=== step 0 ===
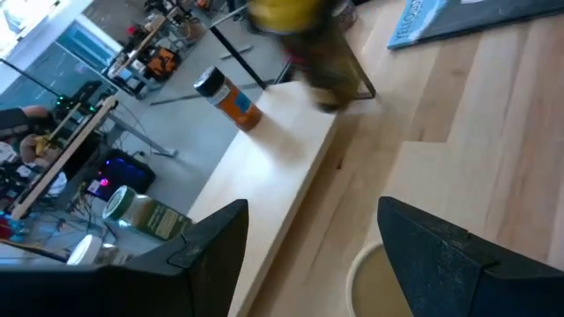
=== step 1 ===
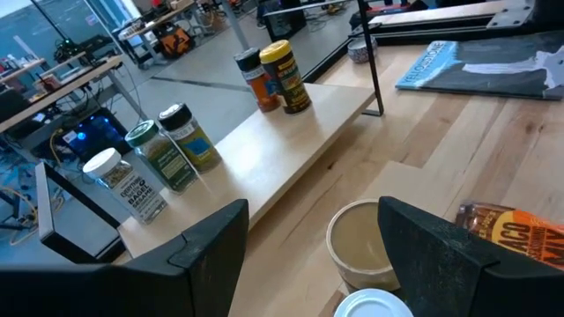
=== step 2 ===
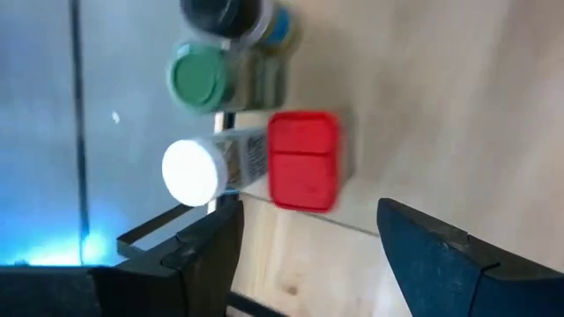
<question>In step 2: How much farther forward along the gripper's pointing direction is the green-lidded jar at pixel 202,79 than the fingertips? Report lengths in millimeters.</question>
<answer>71 millimetres</answer>
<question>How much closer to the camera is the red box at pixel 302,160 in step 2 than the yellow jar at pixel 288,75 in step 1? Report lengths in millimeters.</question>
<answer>259 millimetres</answer>
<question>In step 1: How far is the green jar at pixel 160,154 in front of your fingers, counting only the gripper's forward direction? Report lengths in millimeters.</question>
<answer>277 millimetres</answer>
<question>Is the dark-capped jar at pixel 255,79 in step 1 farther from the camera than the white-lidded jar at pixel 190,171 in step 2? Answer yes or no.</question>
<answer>yes</answer>
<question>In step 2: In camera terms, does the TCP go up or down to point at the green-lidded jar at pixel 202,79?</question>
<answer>up</answer>
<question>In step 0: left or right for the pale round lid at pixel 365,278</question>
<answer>right</answer>
